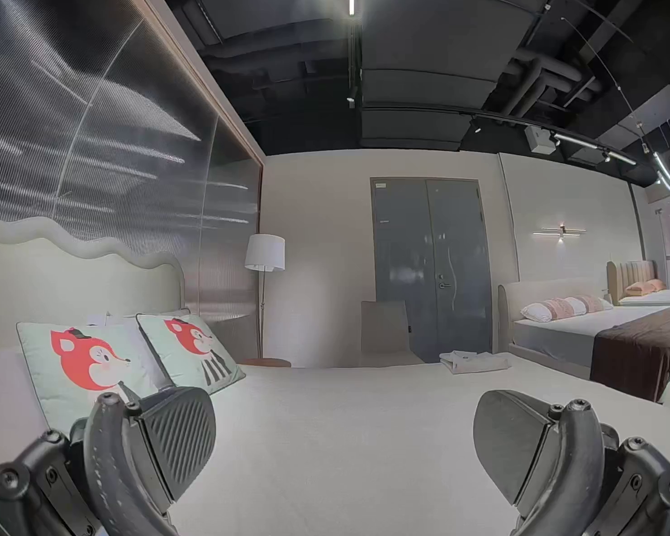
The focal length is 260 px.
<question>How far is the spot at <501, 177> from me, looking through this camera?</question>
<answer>115.9 in.</answer>
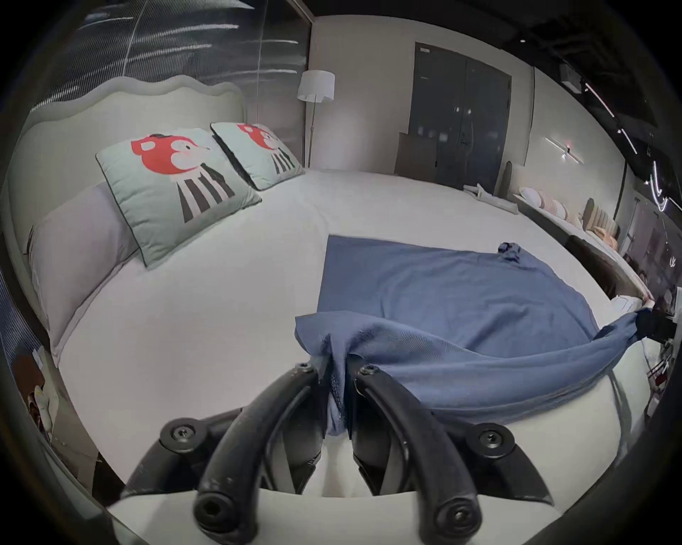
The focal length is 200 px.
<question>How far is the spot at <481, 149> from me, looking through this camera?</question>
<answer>80.2 in.</answer>
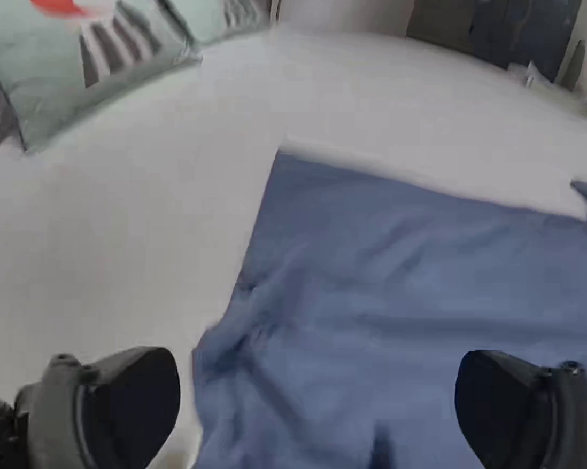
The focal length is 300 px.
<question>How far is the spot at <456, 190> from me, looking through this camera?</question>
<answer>12.4 in.</answer>
